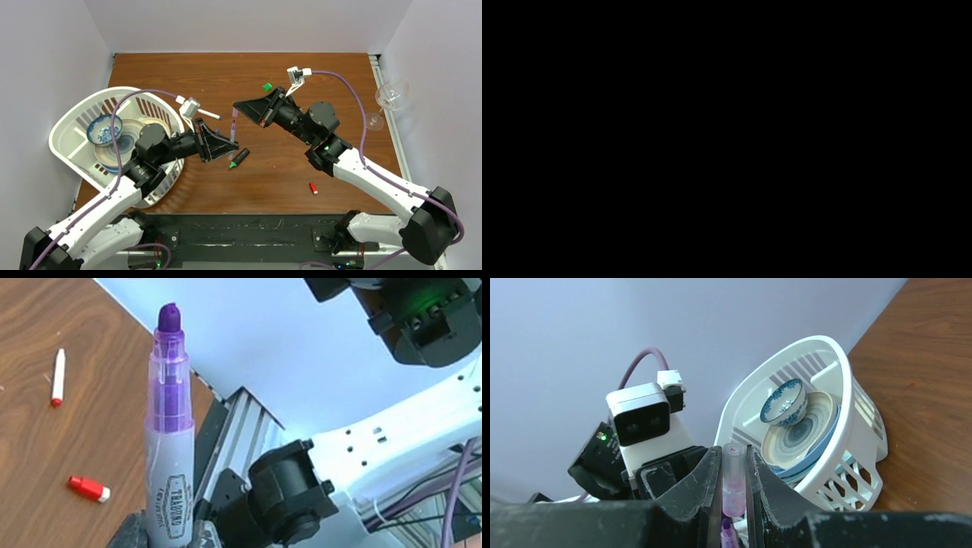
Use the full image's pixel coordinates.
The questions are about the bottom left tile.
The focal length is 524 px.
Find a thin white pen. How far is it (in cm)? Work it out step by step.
Pixel: (167, 465)
Edges: (146, 494), (192, 494)
Size in pixels = 192 - 146 = 46 px
Physical size ≈ 1.0 cm
Distance = focal length * physical size / size in pixels = 524 * 1.0 / 46 = 11.4 cm
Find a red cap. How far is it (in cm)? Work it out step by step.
Pixel: (87, 490)
Edges: (68, 478), (109, 498)
Size in pixels = sqrt((109 - 68)^2 + (498 - 478)^2) = 46 px
Physical size ≈ 4.3 cm
Distance = focal length * physical size / size in pixels = 524 * 4.3 / 46 = 49.0 cm
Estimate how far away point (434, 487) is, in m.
0.785
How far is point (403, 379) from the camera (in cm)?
75.4
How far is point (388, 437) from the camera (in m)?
0.479
